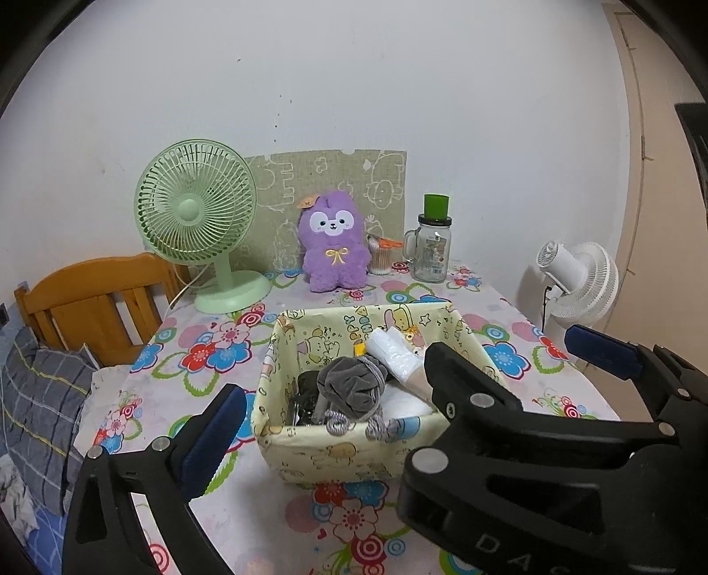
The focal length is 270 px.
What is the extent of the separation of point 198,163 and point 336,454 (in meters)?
0.417

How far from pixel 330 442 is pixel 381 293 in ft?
1.303

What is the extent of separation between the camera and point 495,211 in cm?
66.1

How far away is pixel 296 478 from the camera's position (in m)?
0.193

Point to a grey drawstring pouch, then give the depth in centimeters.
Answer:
(354, 389), 20.6 centimeters

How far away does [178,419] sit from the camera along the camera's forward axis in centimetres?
25.9

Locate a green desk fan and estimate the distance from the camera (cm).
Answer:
(199, 221), 35.2 cm

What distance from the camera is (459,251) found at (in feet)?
2.308

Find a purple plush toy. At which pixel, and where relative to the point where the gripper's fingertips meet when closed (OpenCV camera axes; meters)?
(334,241), offset (-0.043, -0.166, 0.388)

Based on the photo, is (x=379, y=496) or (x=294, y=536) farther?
(x=379, y=496)

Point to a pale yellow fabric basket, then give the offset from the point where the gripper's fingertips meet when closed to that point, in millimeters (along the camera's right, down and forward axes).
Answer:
(310, 456), offset (-32, 67, 36)

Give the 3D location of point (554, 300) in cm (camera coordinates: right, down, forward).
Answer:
(59.0, -2.4, 65.6)

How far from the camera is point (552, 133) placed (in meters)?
0.550

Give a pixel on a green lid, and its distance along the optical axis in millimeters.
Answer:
(436, 206), 501 millimeters

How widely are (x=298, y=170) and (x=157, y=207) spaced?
1.059 feet

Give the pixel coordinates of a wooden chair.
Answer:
(98, 301)

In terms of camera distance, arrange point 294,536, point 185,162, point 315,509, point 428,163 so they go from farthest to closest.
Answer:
point 428,163 > point 185,162 > point 315,509 > point 294,536

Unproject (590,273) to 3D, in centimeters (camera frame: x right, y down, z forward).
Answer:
(67.4, -10.3, 56.7)

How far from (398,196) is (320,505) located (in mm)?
622

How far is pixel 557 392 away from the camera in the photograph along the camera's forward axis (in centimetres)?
28.3

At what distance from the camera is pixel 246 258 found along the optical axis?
61.6cm

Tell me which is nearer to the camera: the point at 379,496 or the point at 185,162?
the point at 379,496

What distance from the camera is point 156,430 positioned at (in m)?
0.239
